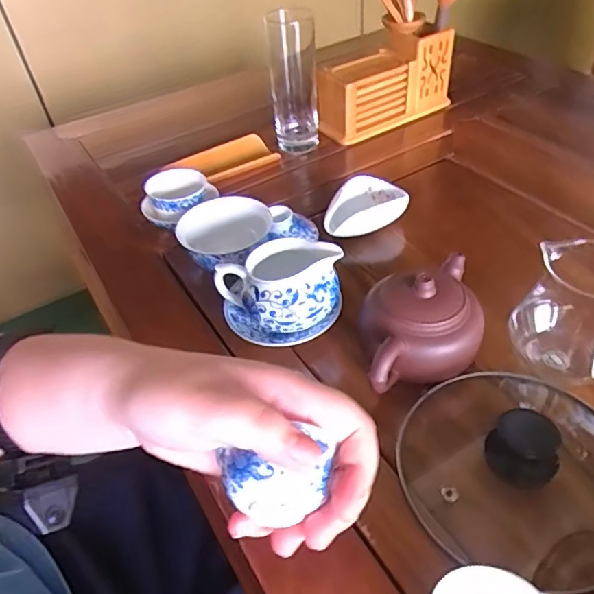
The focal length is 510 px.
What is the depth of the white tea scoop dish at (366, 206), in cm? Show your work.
Opposite edges: (328, 206), (407, 206)
Physical span ≈ 8.7 cm
Span in the image = 407 - 328 = 79 px
Distance from the camera = focal length · physical span / span in the image = 510 · 8.7 / 79 = 56.2 cm
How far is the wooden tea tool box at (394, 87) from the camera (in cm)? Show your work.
Opposite edges: (318, 108), (452, 54)
Physical span ≈ 20.5 cm
Span in the image = √((452 - 318)² + (108 - 54)²) = 144 px
Distance from the camera = focal length · physical span / span in the image = 510 · 20.5 / 144 = 72.6 cm
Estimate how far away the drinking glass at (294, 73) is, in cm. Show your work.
Opposite edges: (288, 8), (302, 153)
Physical span ≈ 18.9 cm
Span in the image = √((302 - 288)² + (153 - 8)²) = 146 px
Distance from the camera = focal length · physical span / span in the image = 510 · 18.9 / 146 = 66.0 cm
